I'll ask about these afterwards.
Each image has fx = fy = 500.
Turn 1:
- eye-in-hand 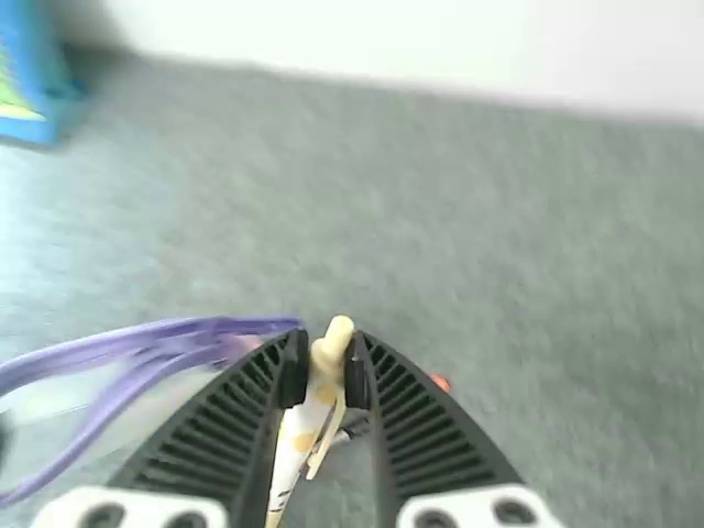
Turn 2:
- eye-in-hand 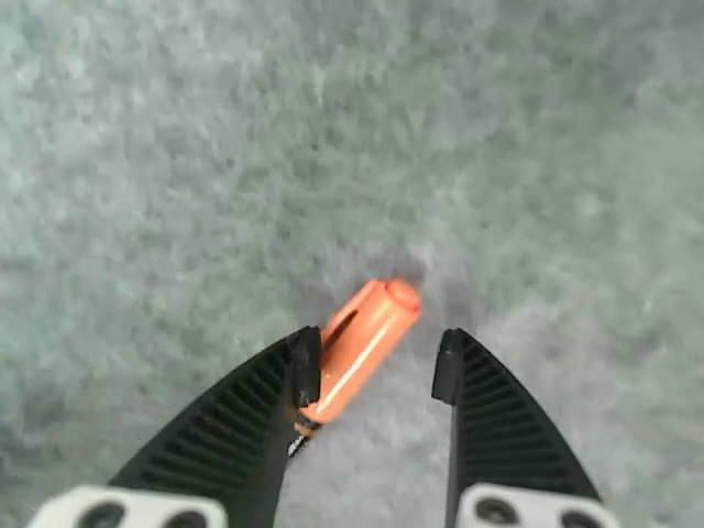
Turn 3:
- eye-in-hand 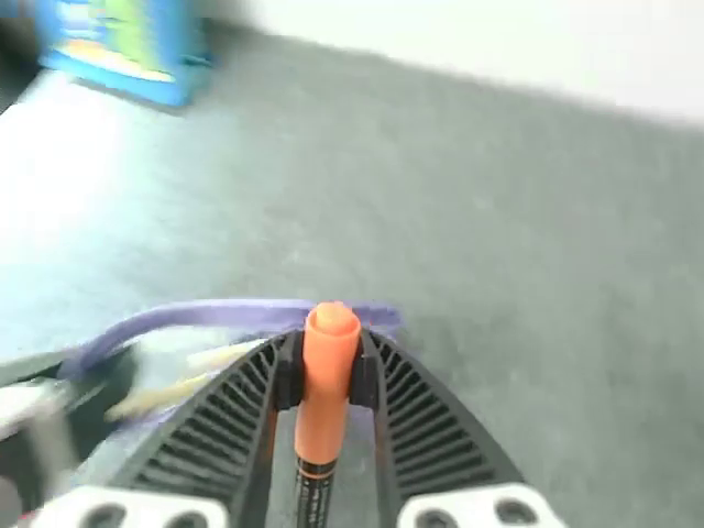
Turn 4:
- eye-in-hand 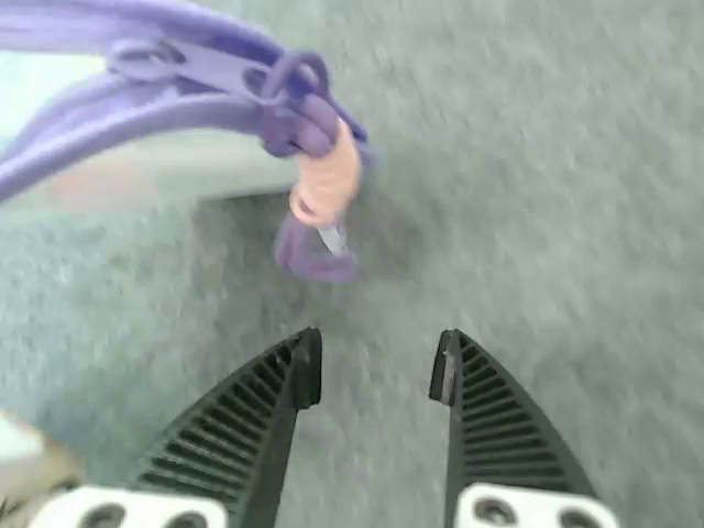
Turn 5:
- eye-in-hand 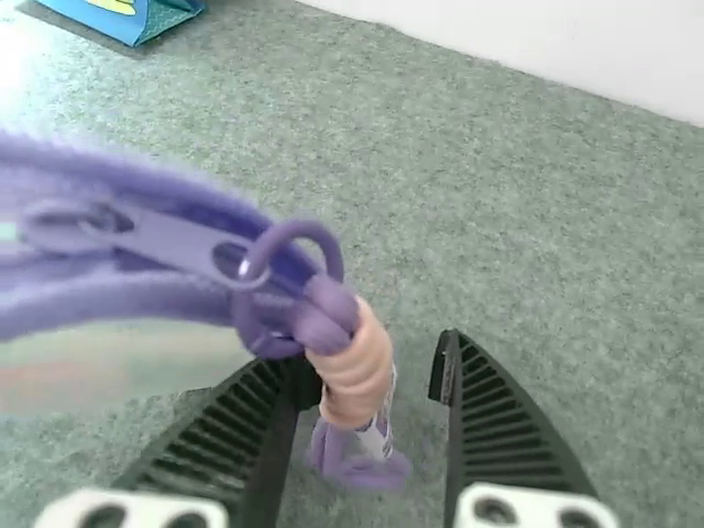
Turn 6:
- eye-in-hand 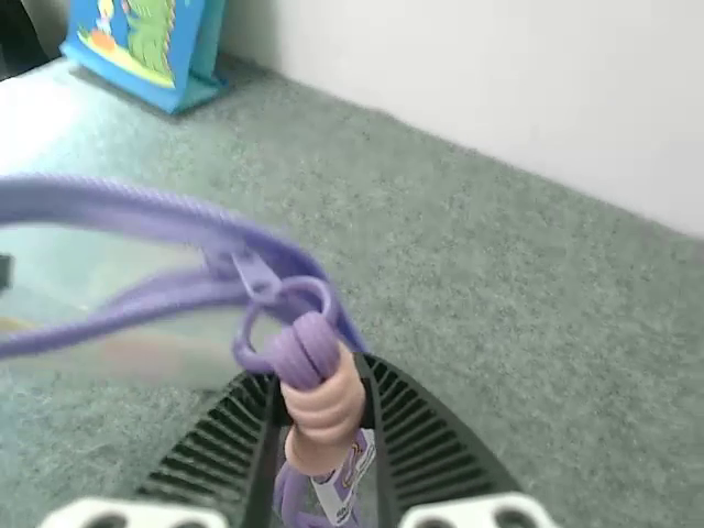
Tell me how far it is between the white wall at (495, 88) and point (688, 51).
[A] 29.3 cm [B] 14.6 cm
B
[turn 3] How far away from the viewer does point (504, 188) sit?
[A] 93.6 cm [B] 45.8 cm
B
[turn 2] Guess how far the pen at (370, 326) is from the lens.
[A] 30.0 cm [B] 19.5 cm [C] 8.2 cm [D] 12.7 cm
D
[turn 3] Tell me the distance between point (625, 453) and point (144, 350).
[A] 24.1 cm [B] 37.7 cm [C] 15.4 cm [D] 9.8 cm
B
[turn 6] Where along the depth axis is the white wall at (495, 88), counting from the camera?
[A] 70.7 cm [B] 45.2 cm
B
